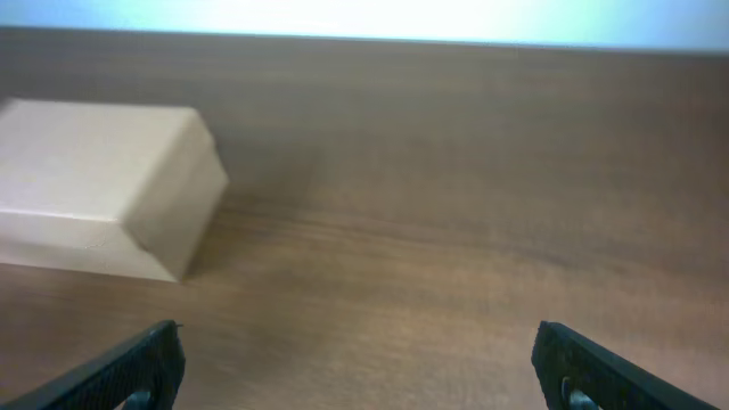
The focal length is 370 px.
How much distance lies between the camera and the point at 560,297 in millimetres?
323

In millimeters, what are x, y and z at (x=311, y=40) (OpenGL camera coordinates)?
(-86, 282, -637)

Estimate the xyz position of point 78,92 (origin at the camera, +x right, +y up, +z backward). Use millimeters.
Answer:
(-438, 172, -566)

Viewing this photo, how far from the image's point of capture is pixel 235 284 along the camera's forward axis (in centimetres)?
34.3

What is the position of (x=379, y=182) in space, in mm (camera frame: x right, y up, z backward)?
(21, 23, -418)

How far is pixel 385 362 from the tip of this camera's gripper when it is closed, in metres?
0.220

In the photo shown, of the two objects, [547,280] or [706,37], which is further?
[706,37]

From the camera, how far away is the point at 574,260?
1.134ft

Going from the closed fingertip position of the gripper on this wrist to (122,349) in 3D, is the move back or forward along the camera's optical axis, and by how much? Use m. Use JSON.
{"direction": "back", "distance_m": 0.021}

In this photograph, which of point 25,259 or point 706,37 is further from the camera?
point 706,37

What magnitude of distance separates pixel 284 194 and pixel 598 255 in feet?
1.062

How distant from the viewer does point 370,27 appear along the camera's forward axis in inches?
24.52

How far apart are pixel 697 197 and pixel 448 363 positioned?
33.2 centimetres

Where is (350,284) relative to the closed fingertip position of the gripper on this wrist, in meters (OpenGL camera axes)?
(-0.010, -0.039, -0.244)

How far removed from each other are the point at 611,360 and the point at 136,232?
1.007 ft

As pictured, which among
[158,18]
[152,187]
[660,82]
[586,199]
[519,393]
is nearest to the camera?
[519,393]

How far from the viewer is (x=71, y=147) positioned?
0.319m

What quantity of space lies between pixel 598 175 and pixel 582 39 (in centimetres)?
29.6

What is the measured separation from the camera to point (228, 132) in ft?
1.597

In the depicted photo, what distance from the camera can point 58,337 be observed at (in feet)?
1.038

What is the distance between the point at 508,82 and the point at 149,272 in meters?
0.512

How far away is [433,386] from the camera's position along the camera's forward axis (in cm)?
28.0

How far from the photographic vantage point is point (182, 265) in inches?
13.75

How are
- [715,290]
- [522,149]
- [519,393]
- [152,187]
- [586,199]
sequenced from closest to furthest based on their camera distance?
[519,393], [152,187], [715,290], [586,199], [522,149]

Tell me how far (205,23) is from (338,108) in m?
0.353

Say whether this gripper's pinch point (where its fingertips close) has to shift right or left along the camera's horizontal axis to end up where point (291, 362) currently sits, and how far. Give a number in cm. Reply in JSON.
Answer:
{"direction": "left", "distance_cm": 5.6}
